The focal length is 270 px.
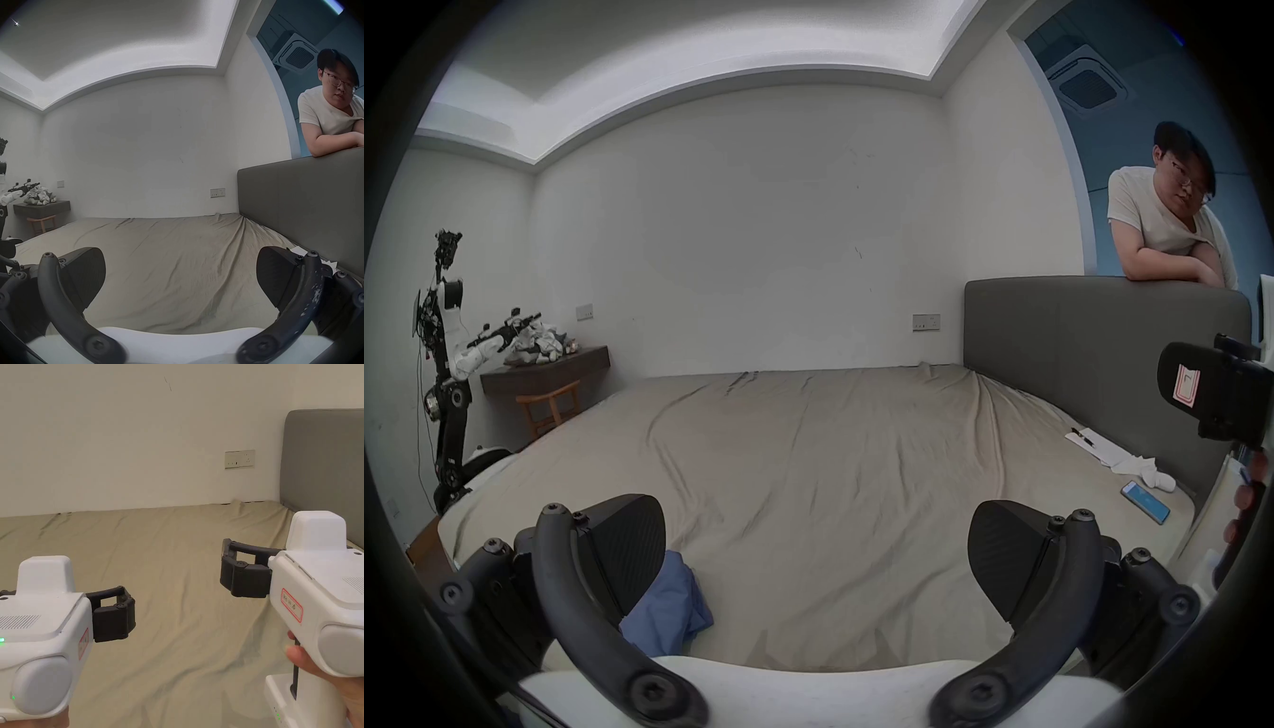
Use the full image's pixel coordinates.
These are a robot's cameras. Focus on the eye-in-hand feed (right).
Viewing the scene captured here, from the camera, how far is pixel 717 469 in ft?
2.02

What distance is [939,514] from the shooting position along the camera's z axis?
1.440ft

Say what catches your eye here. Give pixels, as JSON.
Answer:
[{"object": "phone", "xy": [1146, 502]}, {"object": "stool", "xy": [548, 412]}, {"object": "crumpled blue shirt", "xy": [671, 609]}]

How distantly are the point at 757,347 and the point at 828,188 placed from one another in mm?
968

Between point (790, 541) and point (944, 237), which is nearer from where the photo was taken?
point (790, 541)

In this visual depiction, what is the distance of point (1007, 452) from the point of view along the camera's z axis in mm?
592

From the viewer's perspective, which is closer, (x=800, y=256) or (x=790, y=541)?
(x=790, y=541)

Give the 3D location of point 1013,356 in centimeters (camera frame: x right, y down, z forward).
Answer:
(87.6, -4.0, 101.6)

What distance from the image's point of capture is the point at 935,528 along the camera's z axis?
1.320 feet

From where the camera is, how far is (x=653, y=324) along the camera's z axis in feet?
4.59

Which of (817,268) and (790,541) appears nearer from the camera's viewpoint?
(790,541)

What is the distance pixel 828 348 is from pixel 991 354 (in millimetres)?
872

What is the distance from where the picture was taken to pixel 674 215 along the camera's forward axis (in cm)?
125.4

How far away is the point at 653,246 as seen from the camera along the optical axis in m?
1.29

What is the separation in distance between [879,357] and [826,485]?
1.05 m

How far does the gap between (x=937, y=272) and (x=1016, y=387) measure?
2.558 ft

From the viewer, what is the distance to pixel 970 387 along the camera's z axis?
43.21 inches

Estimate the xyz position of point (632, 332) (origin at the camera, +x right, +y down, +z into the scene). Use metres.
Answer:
(-1.157, -0.207, 1.400)
